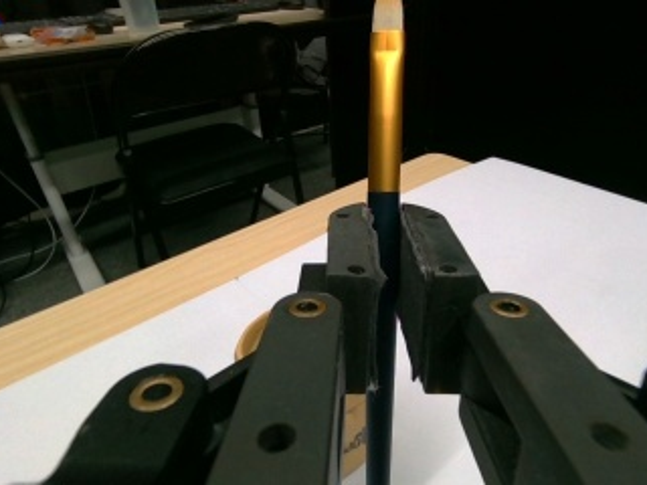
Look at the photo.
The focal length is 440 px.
Input: Point to a thin upright brush, then give the depth in centimeters.
Output: column 385, row 152, 9.0 cm
